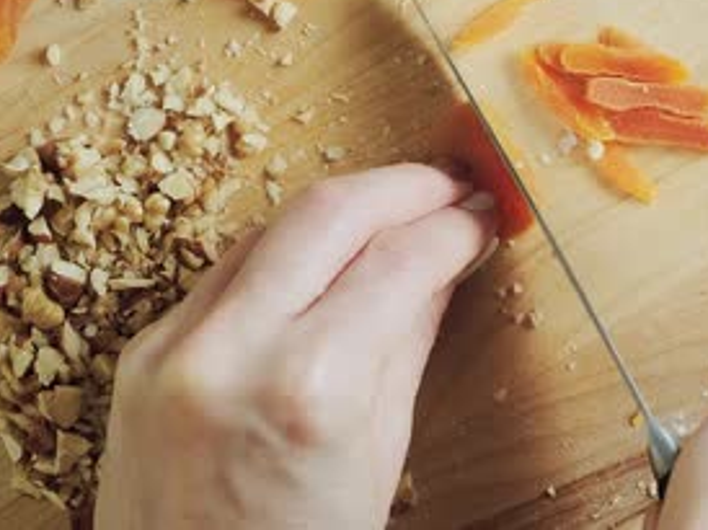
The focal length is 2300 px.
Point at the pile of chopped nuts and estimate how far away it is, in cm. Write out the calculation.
Pixel: (96, 262)
Edge pixels: (14, 484), (189, 71)
Span in the image = sqrt((189 - 14)^2 + (484 - 71)^2) = 449 px
Real span: about 13.9 cm
Depth = focal length * real span / span in the image = 2300 * 13.9 / 449 = 71.2 cm
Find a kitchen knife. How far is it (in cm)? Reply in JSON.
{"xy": [649, 420], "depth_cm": 68.8}
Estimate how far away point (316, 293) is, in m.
0.676
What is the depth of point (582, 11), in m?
0.718
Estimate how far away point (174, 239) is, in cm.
70.9
